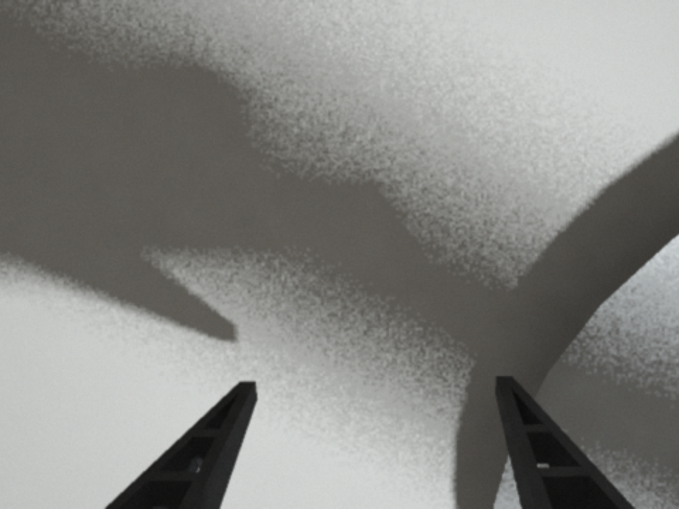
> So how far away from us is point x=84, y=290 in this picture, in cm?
It's 19.3 cm away.
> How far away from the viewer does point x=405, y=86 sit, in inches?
Roughly 6.2 in.
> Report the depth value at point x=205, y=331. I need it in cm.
About 19.2 cm.
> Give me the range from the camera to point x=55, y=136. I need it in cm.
Approximately 17.6 cm.
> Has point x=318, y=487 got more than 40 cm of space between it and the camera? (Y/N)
N
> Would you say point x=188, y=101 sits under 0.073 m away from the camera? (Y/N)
N
